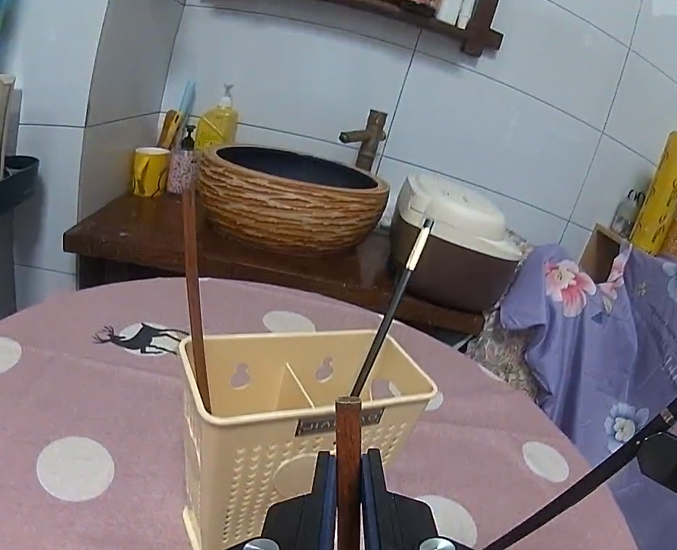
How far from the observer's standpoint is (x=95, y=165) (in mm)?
775

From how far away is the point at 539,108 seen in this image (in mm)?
1085

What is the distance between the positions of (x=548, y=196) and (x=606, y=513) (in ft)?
3.247

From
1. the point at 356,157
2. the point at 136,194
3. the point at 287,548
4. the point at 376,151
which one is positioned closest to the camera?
the point at 287,548

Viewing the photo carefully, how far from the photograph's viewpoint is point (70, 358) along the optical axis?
0.412m

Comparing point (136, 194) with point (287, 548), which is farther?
point (136, 194)

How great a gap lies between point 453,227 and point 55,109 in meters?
0.742

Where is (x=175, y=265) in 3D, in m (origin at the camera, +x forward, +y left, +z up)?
(0.729, 0.275, 0.022)

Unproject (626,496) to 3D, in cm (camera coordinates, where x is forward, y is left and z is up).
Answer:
(72.0, -61.8, -44.2)

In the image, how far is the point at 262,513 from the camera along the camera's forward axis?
243 mm

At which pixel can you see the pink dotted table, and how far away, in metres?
(56,415), 0.336 metres

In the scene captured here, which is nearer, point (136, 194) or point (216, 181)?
point (216, 181)

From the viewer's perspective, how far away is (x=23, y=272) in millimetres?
786

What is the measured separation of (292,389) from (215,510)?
0.092 metres

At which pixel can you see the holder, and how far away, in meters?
(305, 445), 0.223 meters

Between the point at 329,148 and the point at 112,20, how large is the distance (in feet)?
2.067

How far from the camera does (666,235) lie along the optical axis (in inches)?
39.07

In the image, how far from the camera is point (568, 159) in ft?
3.738

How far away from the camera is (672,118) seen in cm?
106.8
